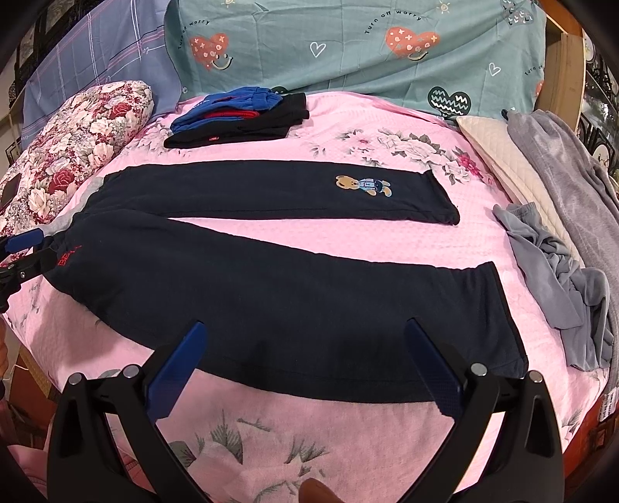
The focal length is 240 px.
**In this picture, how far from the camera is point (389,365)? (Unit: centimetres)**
About 14.8 centimetres.

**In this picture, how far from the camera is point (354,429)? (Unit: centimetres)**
About 11.8 centimetres.

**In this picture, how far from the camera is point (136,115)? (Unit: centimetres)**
About 48.8 centimetres.

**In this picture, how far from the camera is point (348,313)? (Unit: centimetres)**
About 17.8 centimetres.

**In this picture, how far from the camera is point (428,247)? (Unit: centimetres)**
About 25.2 centimetres.

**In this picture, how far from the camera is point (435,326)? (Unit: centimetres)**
About 16.9 centimetres.

